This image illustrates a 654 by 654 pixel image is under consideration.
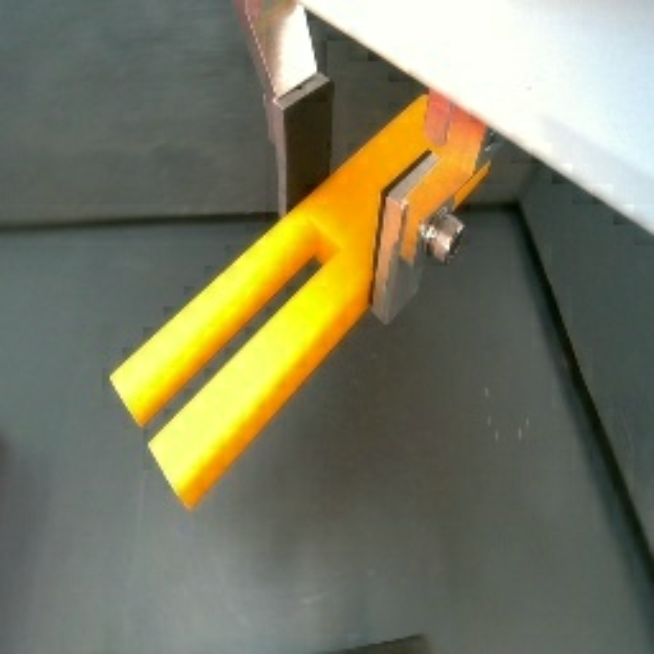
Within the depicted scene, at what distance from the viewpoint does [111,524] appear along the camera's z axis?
202 millimetres

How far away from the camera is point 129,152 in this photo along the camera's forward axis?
0.28 meters

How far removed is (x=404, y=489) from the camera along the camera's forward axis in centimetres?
21.1

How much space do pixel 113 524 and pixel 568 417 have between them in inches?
9.94

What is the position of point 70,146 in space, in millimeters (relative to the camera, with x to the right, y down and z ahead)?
(-172, -95, 274)

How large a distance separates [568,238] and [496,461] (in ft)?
0.41

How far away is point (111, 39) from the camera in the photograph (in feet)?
0.86

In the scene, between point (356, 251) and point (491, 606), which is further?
point (491, 606)

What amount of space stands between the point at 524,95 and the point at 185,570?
0.20 metres

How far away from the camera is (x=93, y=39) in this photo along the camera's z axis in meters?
0.26

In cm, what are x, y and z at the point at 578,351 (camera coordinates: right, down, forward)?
(15.3, 1.0, 23.4)

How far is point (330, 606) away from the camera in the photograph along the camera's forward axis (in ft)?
0.61

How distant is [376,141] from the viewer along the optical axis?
0.17 m

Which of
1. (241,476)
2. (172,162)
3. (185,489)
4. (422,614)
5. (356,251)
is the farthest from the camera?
(172,162)

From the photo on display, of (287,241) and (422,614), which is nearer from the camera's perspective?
(287,241)

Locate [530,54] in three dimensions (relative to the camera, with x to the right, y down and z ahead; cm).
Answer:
(3.3, -3.2, 6.1)

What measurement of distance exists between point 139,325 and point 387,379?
0.518 ft

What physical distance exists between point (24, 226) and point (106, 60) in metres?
0.11

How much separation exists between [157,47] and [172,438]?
232 millimetres

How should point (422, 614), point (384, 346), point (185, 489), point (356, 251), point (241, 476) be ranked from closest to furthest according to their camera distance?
point (185, 489)
point (356, 251)
point (422, 614)
point (241, 476)
point (384, 346)

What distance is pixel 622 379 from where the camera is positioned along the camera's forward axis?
0.21 metres

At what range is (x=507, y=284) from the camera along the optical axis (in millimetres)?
271
